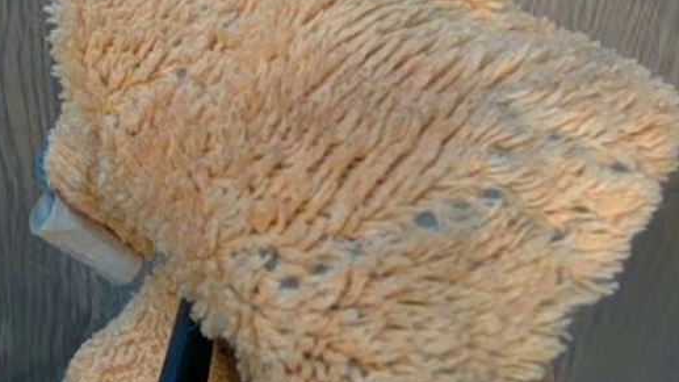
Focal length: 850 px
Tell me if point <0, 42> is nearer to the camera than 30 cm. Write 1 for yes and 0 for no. 0
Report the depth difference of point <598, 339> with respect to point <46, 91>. 11.1 cm
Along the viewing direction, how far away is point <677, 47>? 41.8 cm
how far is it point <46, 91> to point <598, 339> 33.3 cm
